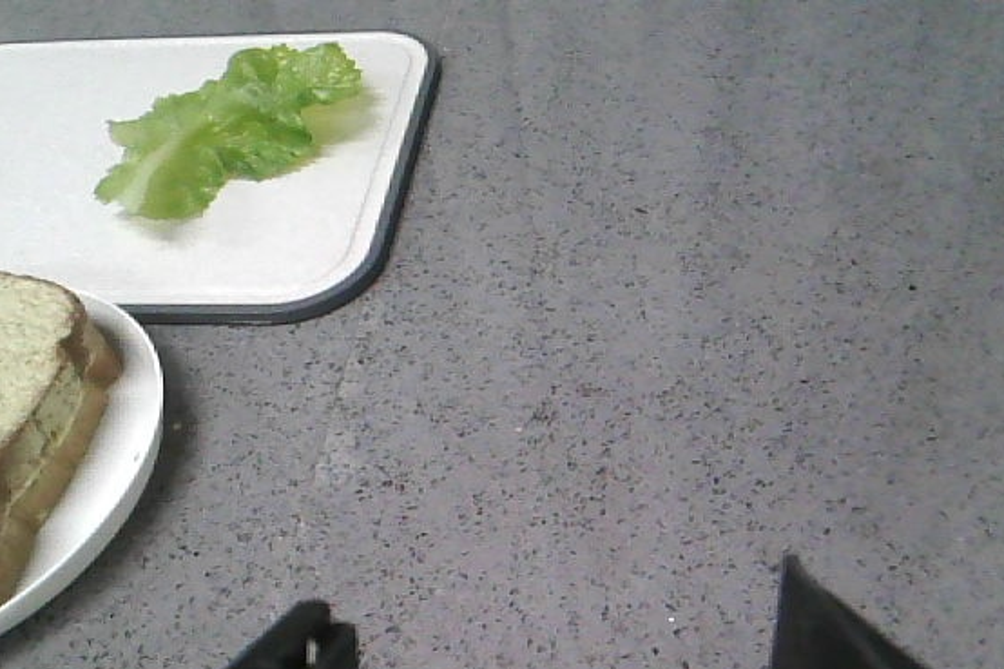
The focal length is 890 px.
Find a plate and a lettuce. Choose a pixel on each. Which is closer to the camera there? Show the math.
Plate: at (106, 488), depth ≈ 33.2 cm
Lettuce: at (234, 127), depth ≈ 45.6 cm
Depths: 33.2 < 45.6
Closer: plate
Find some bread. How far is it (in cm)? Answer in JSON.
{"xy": [42, 363], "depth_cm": 32.8}
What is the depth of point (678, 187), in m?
0.433
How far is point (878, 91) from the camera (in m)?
0.473
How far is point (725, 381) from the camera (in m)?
0.350
